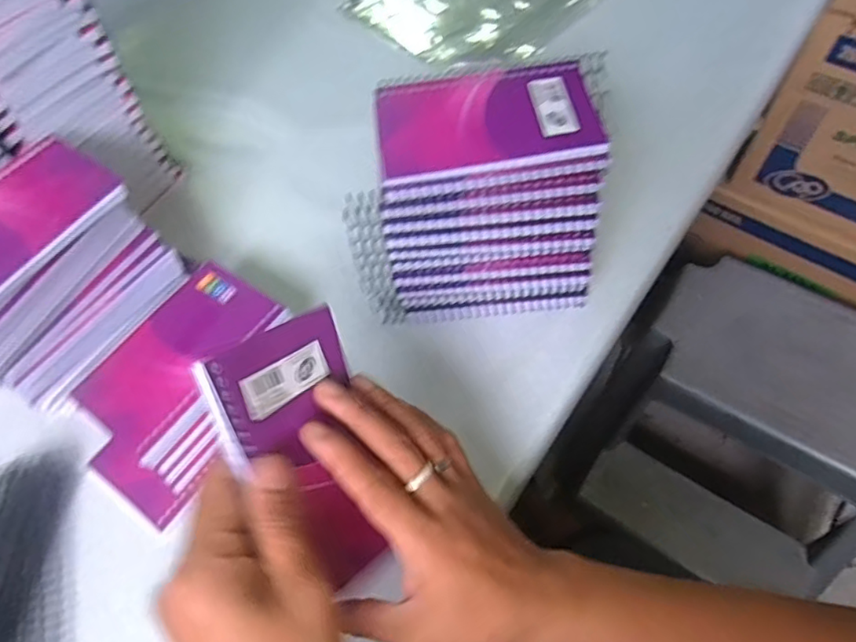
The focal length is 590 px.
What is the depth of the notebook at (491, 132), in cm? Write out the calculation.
Opposite edges: (377, 139), (597, 107)
True size ≈ 13.5 cm
Size in pixels = √((597 - 377)² + (139 - 107)²) = 222 px
Distance from the camera = focal length · true size / size in pixels = 590 · 13.5 / 222 = 35.9 cm
